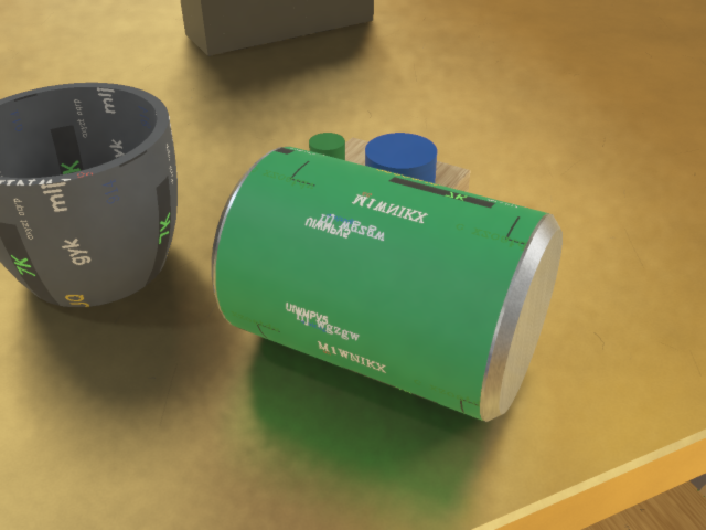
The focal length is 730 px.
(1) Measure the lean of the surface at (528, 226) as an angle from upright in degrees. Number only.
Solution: 88
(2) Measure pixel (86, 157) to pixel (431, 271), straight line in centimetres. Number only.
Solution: 19.9
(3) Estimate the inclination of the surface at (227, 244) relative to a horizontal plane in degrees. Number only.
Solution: 58
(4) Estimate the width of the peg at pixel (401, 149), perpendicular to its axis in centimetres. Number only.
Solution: 3.5
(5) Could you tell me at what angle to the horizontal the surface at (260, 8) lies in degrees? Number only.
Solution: 90
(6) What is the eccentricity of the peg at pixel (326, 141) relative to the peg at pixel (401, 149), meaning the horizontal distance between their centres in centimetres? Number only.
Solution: 3.8
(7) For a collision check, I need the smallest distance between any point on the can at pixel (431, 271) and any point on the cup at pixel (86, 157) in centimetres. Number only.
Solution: 4.4
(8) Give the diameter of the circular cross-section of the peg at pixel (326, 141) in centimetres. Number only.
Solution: 1.6
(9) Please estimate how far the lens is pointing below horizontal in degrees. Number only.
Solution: 38
